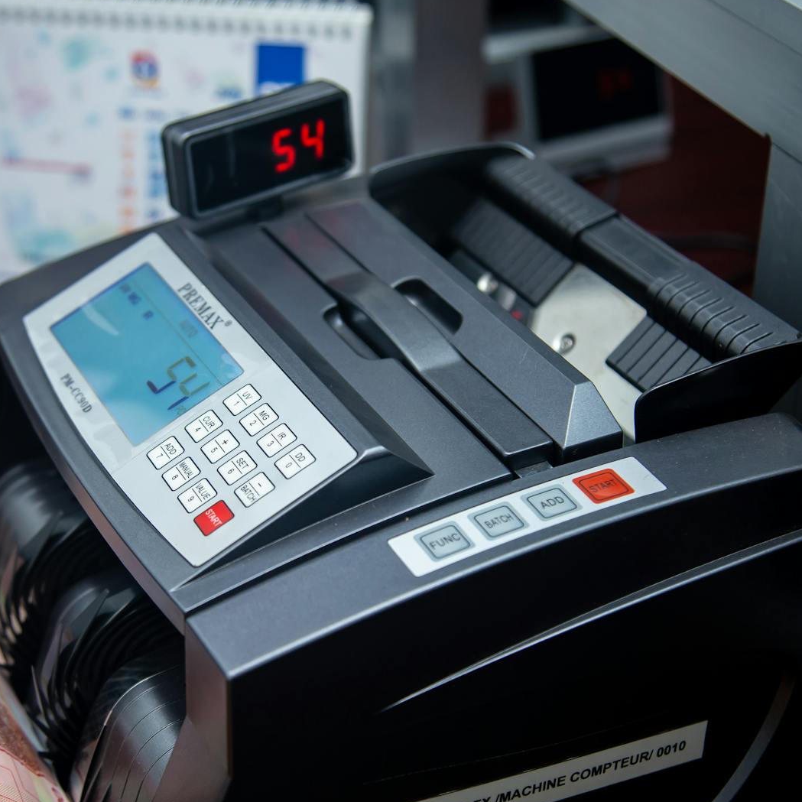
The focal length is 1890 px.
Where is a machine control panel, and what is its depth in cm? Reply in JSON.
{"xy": [182, 402], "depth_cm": 62.6}
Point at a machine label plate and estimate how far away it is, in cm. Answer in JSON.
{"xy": [549, 785], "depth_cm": 60.9}
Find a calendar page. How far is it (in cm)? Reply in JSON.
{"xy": [112, 101], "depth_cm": 93.1}
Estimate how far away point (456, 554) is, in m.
0.564
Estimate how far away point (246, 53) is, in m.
0.905
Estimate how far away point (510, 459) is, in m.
0.597
